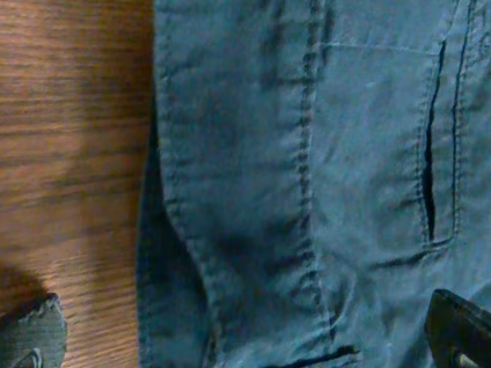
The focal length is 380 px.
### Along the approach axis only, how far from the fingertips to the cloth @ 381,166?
50mm.

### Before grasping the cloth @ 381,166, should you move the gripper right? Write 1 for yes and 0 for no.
1

